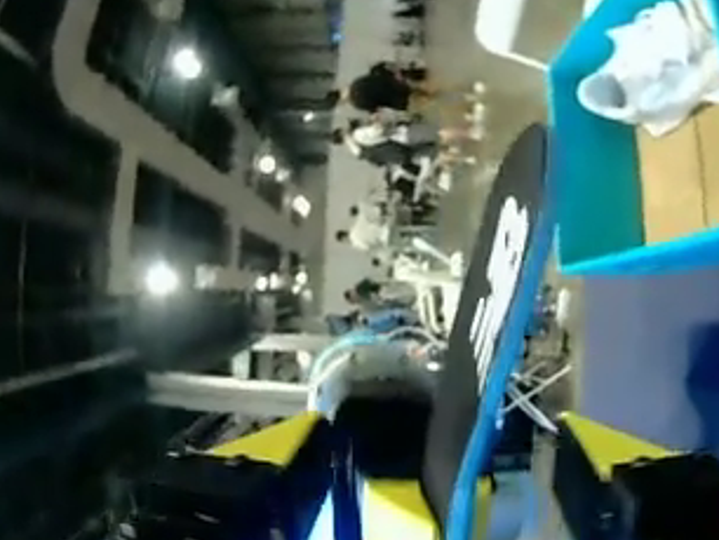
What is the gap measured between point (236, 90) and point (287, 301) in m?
3.430

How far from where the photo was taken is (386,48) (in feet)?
21.639

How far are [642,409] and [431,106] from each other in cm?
473.8

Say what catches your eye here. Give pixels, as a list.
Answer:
- insole [487,329]

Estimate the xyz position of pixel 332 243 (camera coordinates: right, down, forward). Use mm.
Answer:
(-385, -378, 7006)

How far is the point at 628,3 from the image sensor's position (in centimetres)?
42.3

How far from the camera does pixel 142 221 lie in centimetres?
629.3

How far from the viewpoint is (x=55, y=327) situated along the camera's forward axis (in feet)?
16.226

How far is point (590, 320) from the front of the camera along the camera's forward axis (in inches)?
31.21

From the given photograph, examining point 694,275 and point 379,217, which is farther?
point 379,217

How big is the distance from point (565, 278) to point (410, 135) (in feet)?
8.783

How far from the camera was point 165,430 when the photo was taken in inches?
268.59

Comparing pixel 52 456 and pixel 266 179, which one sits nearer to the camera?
pixel 52 456

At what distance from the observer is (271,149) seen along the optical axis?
25.057 feet

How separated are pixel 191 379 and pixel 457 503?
7.088 metres

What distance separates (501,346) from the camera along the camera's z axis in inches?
4.19

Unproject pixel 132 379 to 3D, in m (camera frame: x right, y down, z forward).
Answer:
(-3.167, 1.515, 6.232)
